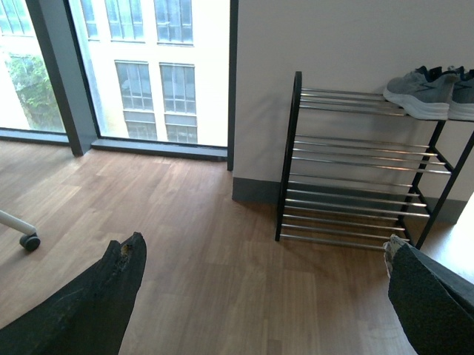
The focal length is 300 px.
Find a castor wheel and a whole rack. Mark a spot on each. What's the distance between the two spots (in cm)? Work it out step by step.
Castor wheel: at (30, 242), depth ≈ 96.6 cm
Whole rack: at (367, 220), depth ≈ 104.2 cm
Gap across the image ≈ 114.4 cm
Depth gap = 104.2 - 96.6 = 7.6 cm
Distance = √(gap across the image² + depth gap²) = √(114.4² + 7.6²) = 114.7 cm
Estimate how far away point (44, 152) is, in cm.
154.8
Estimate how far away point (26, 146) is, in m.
1.61
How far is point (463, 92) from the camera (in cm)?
59.6
